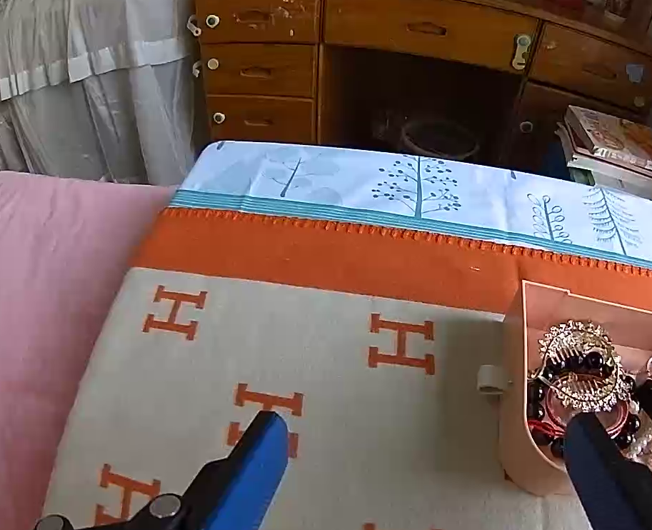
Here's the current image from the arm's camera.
Prompt: Depth estimate for point column 539, row 333, please.
Response: 292 mm

Prompt: Would you say point column 349, row 193 sits under 900 mm away from the camera?
Response: yes

Prompt: Estimate how far from the lens point column 226, row 474 is.
Response: 86 mm

Prompt: What's the distance to point column 449, row 107 from the camera position?
Response: 1292 mm

Prompt: What's the z-distance of point column 435, row 93 from the camera?
Response: 1277 mm

Prompt: Give me the range from the camera to point column 267, row 337.
Response: 307 mm

Prompt: How far is it from point column 267, row 337 over to point column 344, row 479?
Response: 114 mm

Prompt: Say the depth of point column 344, row 479.
Response: 236 mm

